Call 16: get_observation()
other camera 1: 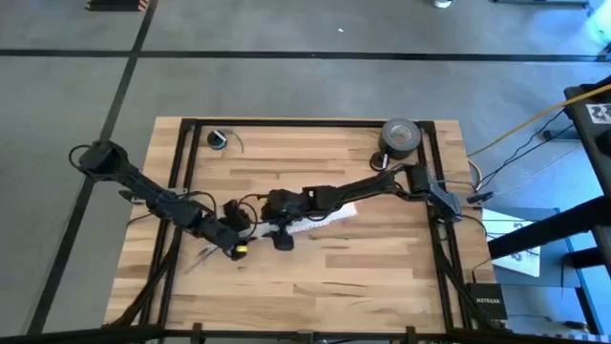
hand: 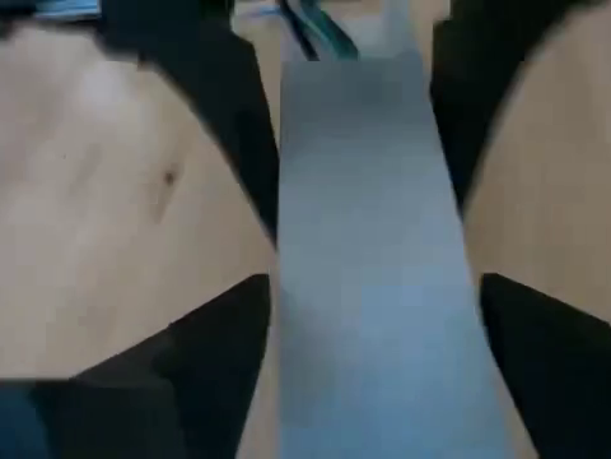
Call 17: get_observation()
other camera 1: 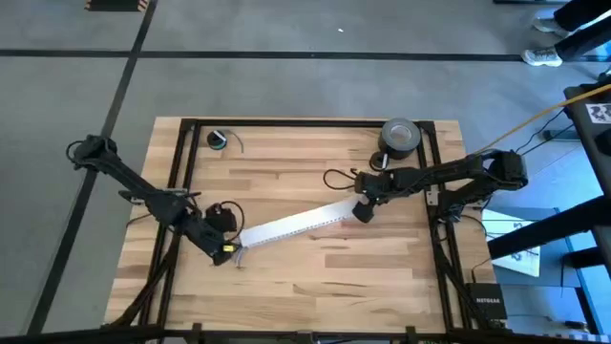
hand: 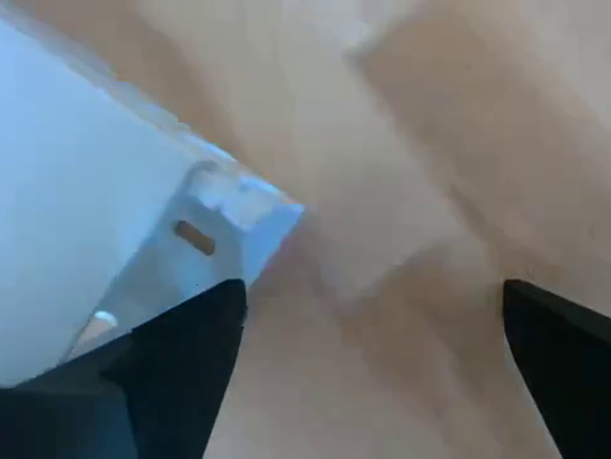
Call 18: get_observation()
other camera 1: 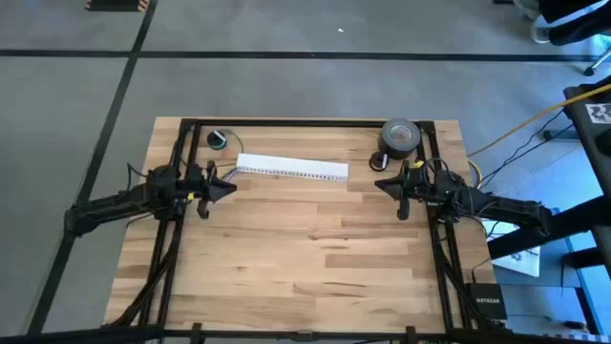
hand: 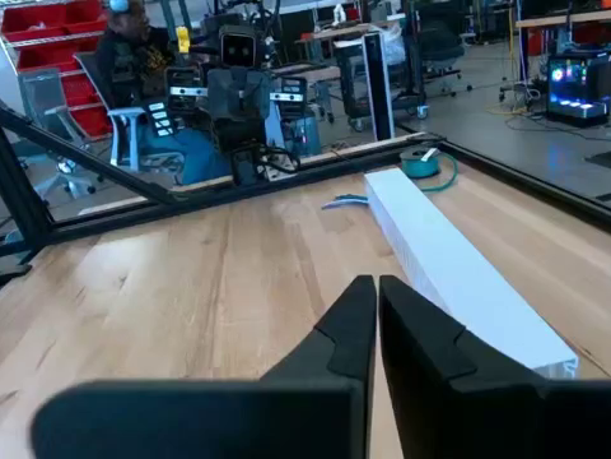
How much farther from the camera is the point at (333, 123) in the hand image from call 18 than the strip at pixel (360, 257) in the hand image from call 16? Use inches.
136.1
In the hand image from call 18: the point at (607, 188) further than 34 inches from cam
yes
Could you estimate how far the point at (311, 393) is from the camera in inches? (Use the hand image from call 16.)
3.7
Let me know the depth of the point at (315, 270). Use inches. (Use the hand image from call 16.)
4.3
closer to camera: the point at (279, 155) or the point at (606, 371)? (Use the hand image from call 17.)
point at (606, 371)
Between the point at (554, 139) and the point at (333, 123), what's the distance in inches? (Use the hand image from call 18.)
67.8
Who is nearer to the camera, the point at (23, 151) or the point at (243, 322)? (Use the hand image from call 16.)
point at (243, 322)
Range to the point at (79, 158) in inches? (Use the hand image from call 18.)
28.2
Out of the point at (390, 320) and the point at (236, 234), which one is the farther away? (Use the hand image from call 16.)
point at (236, 234)
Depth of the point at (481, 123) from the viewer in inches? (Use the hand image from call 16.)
4.7
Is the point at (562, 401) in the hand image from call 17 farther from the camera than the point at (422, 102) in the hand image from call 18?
no
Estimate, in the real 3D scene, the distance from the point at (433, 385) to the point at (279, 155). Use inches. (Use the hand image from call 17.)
3.0
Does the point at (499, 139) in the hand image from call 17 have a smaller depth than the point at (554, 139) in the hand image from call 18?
yes
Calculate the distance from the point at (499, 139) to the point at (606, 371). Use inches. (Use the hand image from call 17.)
2.4
